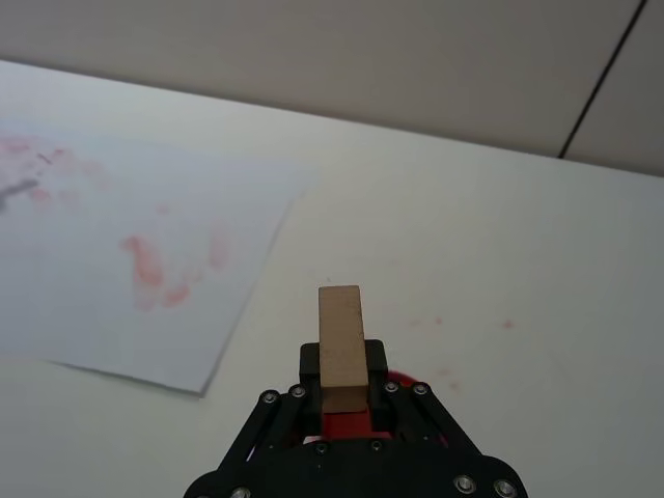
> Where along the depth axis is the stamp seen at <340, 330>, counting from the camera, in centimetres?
16.2 centimetres
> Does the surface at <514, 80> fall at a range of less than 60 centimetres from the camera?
yes
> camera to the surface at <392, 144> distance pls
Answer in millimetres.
383 millimetres
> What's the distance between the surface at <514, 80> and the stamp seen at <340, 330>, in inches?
13.4 inches
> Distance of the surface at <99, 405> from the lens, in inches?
8.4 inches
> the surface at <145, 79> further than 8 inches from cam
yes
